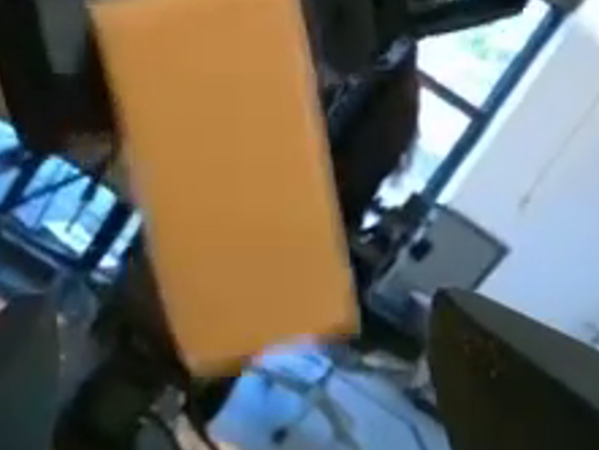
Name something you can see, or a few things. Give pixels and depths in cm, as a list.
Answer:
- block (223, 158): 13.3 cm

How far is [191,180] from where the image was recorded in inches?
5.22

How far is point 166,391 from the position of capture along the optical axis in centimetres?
67.2

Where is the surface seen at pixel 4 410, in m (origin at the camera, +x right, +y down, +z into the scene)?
(-0.027, 0.017, 0.079)

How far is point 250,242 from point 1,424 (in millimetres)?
65

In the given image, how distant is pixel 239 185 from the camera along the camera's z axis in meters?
0.14

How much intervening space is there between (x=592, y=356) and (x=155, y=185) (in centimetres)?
6.7

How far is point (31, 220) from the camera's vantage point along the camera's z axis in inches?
122.63

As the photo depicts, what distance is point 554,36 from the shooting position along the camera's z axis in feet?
14.64

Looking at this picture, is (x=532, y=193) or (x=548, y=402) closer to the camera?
(x=548, y=402)

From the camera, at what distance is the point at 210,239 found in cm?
13.6

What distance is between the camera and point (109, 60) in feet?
0.41

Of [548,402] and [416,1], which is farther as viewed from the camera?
[416,1]

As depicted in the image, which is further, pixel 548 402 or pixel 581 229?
pixel 581 229

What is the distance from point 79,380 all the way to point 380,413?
4034 mm

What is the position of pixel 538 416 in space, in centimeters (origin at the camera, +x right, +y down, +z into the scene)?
(2.1, 1.7, 8.6)

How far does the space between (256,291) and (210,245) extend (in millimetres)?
11

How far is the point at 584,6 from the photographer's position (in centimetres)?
445.1
